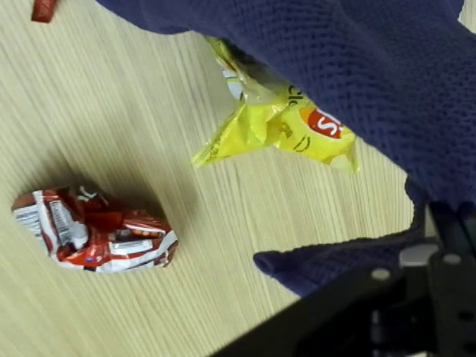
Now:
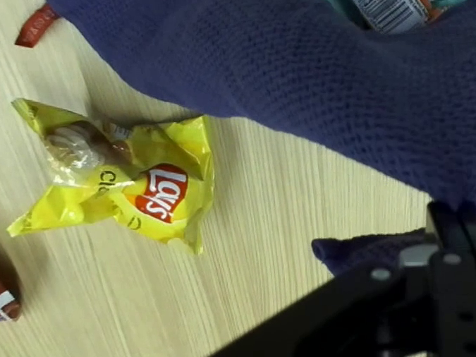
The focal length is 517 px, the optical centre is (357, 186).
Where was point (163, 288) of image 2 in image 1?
[304, 218]
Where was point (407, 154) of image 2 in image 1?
moved
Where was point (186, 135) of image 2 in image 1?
hidden
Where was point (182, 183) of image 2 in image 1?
hidden
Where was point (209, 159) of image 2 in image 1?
hidden
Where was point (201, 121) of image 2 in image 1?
hidden
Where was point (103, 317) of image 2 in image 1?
[245, 254]
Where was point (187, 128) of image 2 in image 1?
hidden
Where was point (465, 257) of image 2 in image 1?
on the gripper
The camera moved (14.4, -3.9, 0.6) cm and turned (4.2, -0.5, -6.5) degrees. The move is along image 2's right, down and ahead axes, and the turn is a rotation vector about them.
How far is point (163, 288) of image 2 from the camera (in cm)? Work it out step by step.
Match in image 1: (304, 218)
Lens distortion: small
Without the rotation = (304, 218) rotated by (-4.2, 0.5, 6.5) degrees = (303, 250)
Disparity in x = 303 − 163 = 140 px
Pixels from centre = 303 − 357 = -54 px
Depth = (focal length × move right − pixels from centre × move ahead) ÷ disparity = (517 × 14.4 − (-54) × 0.6) ÷ 140 = (7444.8 − (-32.4)) ÷ 140 = 7477.2 ÷ 140 = 53.4 cm
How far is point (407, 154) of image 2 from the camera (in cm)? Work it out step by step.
Match in image 1: it moved, so can't triangulate
Depth by eye ≈ 16.4 cm
